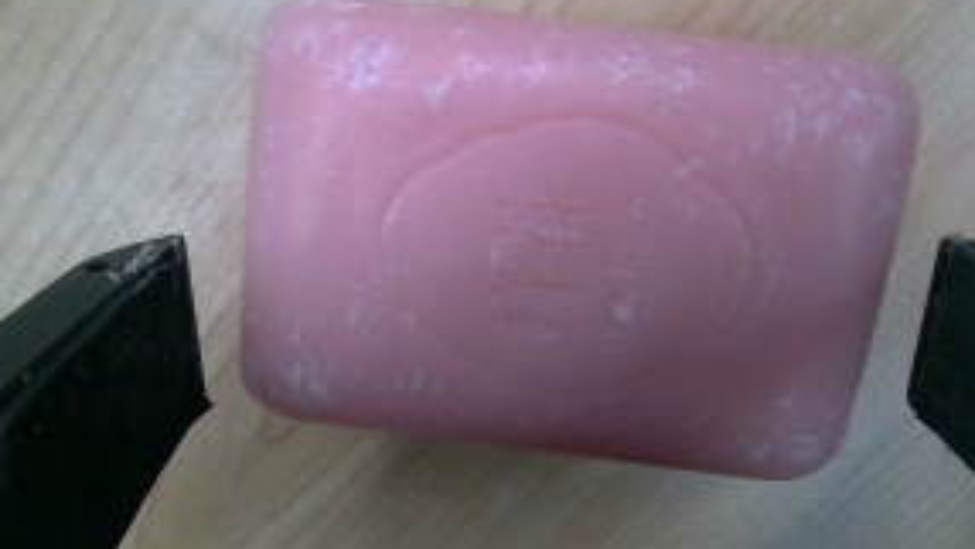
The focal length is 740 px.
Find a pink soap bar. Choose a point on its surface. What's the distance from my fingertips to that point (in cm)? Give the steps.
Where the fingertips would meet: at (540, 301), depth ~ 11.4 cm
Pink soap bar: at (574, 209), depth ~ 8.2 cm
Ahead = object depth - fingertip depth = 8.2 - 11.4 = -3.2 cm
Right of the fingertips ~ 0.1 cm
Down from the fingertips ~ -1.2 cm
Distance = sqrt(ahead**2 + right**2 + down**2) = sqrt((-3.2)**2 + 0.1**2 + (-1.2)**2) = 3.4 cm
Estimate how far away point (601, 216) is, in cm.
8.2
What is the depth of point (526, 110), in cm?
8.1
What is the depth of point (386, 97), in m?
0.081
